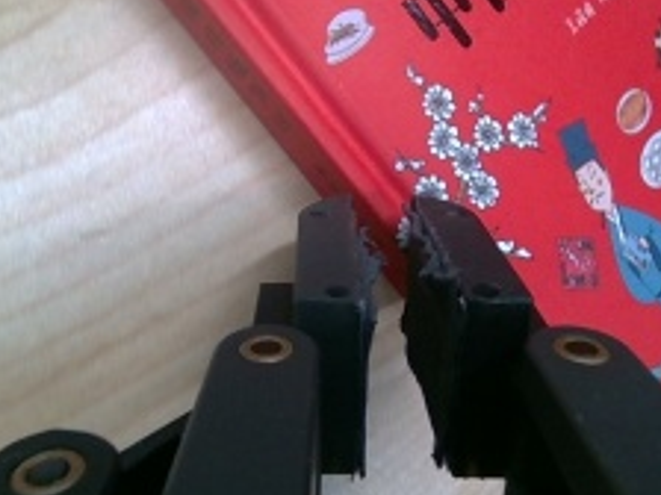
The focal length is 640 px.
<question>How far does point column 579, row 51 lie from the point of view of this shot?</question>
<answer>12.8 cm.</answer>
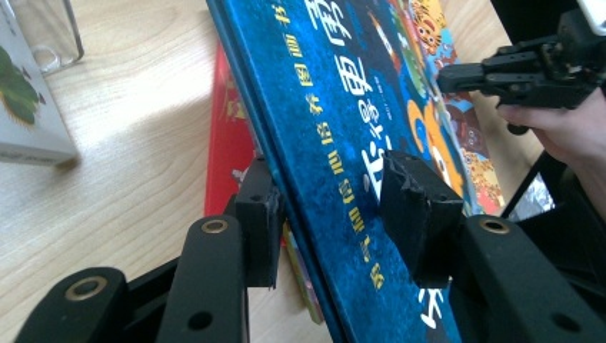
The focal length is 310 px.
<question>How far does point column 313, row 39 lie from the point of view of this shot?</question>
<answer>12.5 cm.</answer>
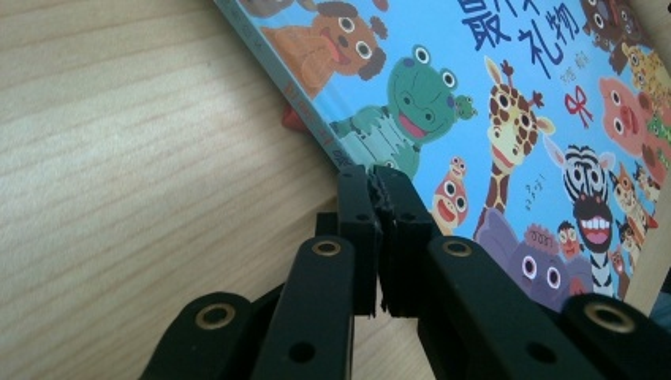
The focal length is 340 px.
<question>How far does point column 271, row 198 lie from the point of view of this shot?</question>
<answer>11.2 cm.</answer>
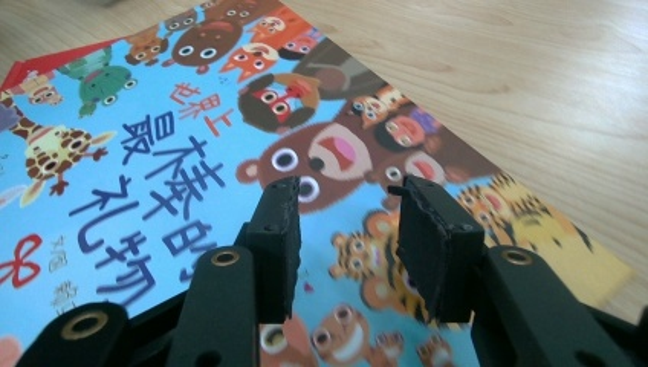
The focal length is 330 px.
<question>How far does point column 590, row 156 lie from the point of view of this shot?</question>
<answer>14.9 cm.</answer>
